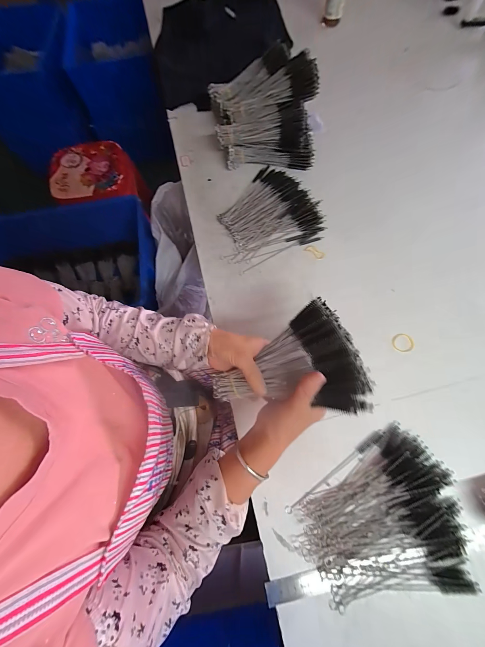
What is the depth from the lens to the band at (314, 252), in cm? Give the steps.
Opposite edges: (306, 246), (323, 258)
Physical span across the view ≈ 4.3 cm
Span in pixels = √((323 − 306)² + (258 − 246)²) = 21 px
Focal length ≈ 250 px
Distance from the camera = focal length × physical span / span in pixels = 250 × 4.3 / 21 = 51.2 cm
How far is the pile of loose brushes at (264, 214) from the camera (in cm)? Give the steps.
Opposite edges: (227, 257), (323, 217)
Physical span across the view ≈ 23.5 cm
Span in pixels = √((323 − 227)² + (257 − 217)²) = 104 px
Distance from the camera = focal length × physical span / span in pixels = 250 × 23.5 / 104 = 56.5 cm
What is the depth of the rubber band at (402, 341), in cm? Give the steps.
Opposite edges: (391, 343), (414, 343)
Physical span across the view ≈ 4.2 cm
Span in pixels = 414 − 391 = 23 px
Distance from the camera = focal length × physical span / span in pixels = 250 × 4.2 / 23 = 45.7 cm
